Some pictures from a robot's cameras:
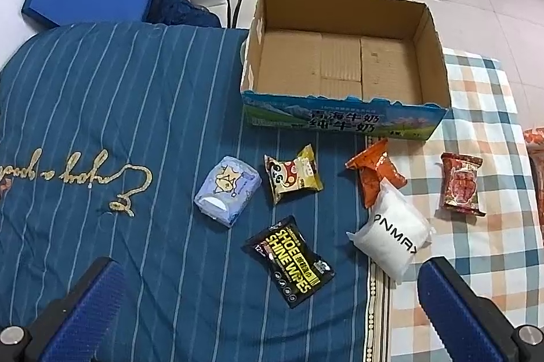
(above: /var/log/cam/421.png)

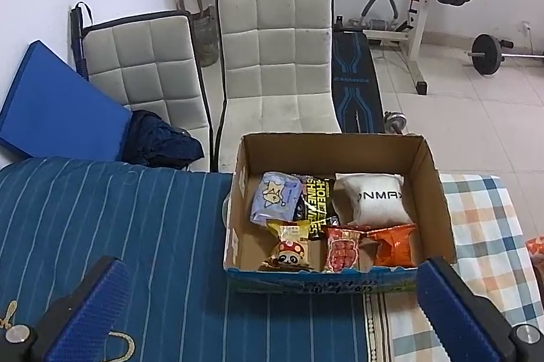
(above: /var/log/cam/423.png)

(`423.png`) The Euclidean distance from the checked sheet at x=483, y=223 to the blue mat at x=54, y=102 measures 103.4 cm.
